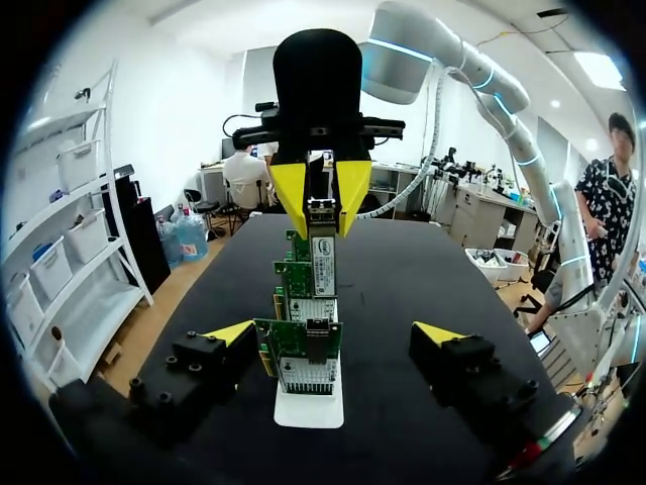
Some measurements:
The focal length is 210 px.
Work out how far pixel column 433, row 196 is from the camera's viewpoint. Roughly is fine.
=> Relative to the camera, pixel column 433, row 196 sits at a depth of 246 centimeters.
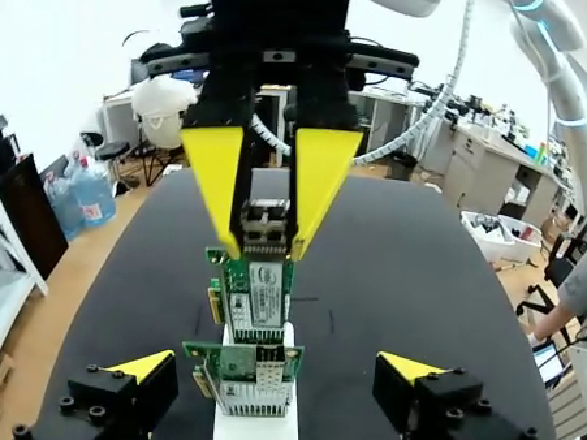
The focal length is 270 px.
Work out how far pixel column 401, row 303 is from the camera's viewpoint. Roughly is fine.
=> Relative to the camera, pixel column 401, row 303 sits at a depth of 35 centimeters.
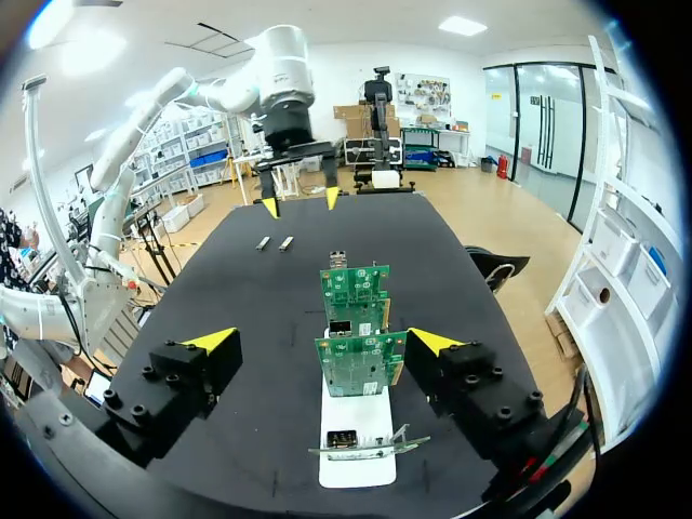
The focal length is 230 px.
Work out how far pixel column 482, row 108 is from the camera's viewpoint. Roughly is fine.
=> Relative to the camera, pixel column 482, row 108 sits at a depth of 302 centimeters.
